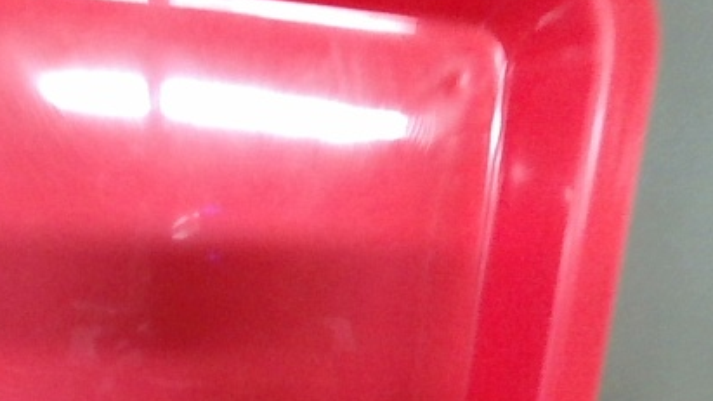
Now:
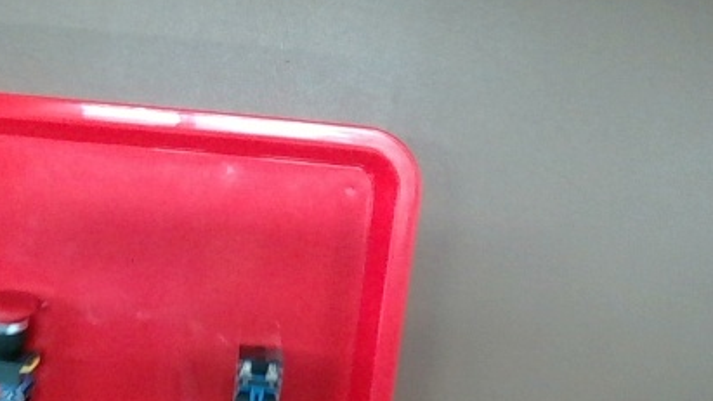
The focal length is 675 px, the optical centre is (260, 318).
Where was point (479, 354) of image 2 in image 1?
out of view
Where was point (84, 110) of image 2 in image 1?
out of view
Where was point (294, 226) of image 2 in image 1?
[323, 165]
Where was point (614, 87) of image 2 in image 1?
out of view
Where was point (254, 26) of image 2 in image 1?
out of view
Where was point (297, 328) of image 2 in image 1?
out of view
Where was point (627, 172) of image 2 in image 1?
out of view
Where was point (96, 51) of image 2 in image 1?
out of view
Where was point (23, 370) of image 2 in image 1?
out of view
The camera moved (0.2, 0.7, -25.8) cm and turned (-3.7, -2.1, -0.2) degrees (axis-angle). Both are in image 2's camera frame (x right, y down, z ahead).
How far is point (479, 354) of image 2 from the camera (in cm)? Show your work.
In image 1: out of view, so can't triangulate
Depth ≈ 46.0 cm
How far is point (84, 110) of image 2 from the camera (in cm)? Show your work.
In image 1: out of view, so can't triangulate
Depth ≈ 38.6 cm
